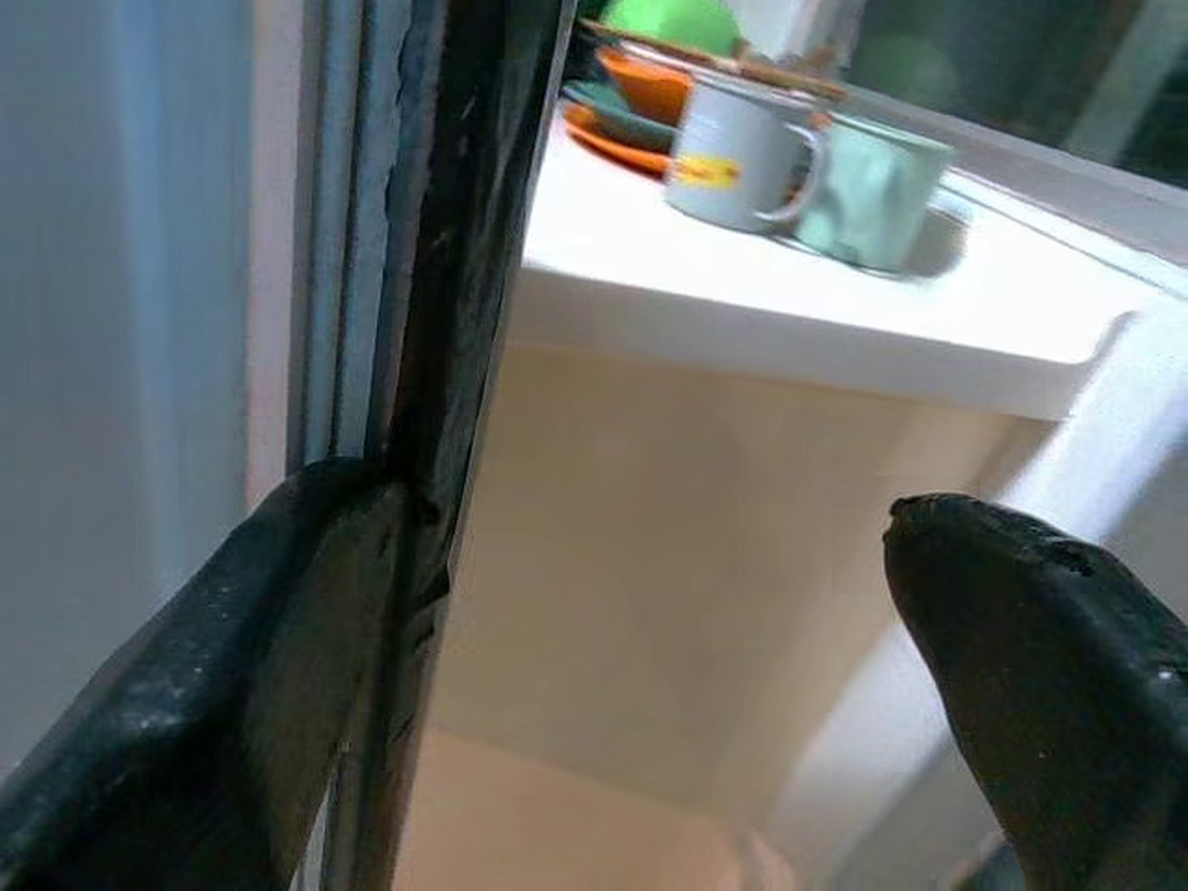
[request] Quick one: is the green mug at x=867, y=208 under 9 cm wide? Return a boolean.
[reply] true
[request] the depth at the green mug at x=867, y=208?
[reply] Somewhere near 43.9 cm.
